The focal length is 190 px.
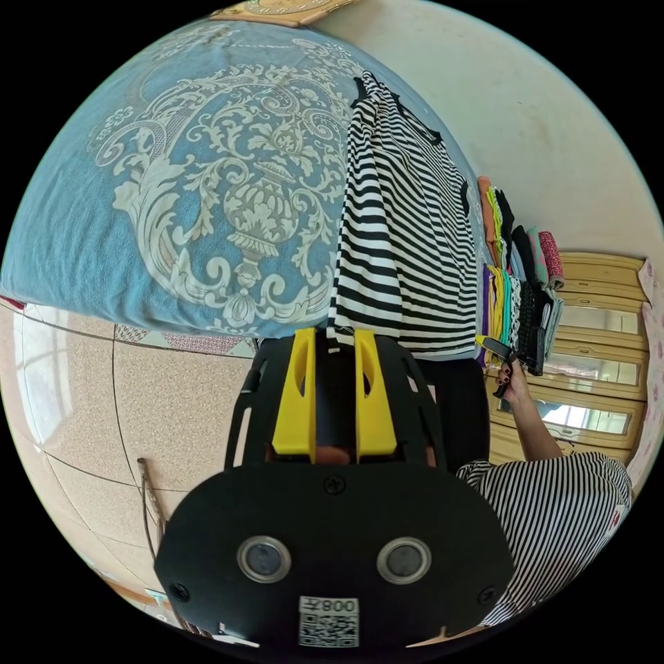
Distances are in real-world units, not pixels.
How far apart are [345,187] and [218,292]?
0.629ft

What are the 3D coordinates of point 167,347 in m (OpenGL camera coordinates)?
(-0.554, -0.034, -0.502)

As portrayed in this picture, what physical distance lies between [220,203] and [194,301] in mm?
87

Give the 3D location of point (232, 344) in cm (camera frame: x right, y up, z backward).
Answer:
(-36.3, -2.7, -64.1)

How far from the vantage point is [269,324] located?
0.18 metres

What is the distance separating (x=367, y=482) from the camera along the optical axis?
4.7 centimetres

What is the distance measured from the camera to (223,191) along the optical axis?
0.12 m

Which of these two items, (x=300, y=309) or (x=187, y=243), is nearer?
(x=187, y=243)

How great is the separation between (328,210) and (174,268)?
16.4cm

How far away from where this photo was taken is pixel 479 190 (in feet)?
2.13

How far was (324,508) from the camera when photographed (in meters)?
0.04

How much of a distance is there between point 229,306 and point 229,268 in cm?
3.2

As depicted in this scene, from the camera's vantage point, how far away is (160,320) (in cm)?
14.3

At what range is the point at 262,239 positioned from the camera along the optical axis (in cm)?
15.1

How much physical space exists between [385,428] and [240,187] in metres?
0.21

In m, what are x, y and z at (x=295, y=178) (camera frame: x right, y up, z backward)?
(-0.041, 0.168, -0.164)

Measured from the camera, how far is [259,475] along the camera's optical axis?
0.05 metres

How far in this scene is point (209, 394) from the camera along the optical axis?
1.975ft

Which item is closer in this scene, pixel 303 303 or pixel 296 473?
pixel 296 473

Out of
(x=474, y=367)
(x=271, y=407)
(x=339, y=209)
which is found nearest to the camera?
(x=271, y=407)

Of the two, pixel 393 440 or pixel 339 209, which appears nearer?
pixel 393 440

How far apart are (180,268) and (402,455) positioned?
17.7 cm

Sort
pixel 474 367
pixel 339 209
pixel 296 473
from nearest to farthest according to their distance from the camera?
pixel 296 473 → pixel 339 209 → pixel 474 367
